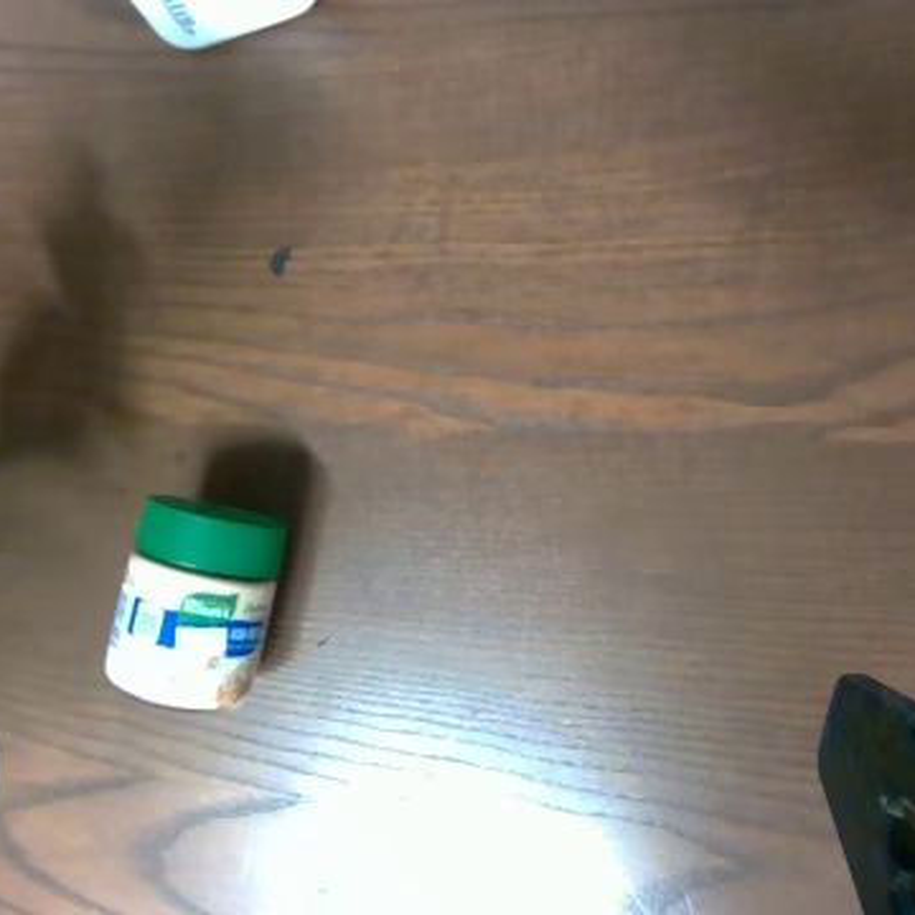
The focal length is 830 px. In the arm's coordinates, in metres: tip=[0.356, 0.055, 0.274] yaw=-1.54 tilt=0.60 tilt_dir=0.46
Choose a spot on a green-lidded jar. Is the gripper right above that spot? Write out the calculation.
Green-lidded jar: at (209, 547)
Going straight down, the gripper lands at: (570, 600)
Error right in the picture ≈ -0.145 m
Error up in the picture ≈ 0.022 m
Picture right, in the arm's axes = (cos(yaw), sin(yaw)) = (cos(-1.54), sin(-1.54)) = (0.031, -1.000)
Picture up, in the arm's axes = (-sin(yaw), cos(yaw)) = (1.000, 0.031)
Move = error right × picture right + error up × picture up = -0.145 × (0.031, -1.000) + 0.022 × (1.000, 0.031) = (0.018, 0.146) m
New position = tip + move = (0.356, 0.055) + (0.018, 0.146) = (0.374, 0.201) m
Length of the move = √(0.018² + 0.146²) = 0.147 m
Lined up (within 0.02 m)? 0.147 ≥ 0.02, so no
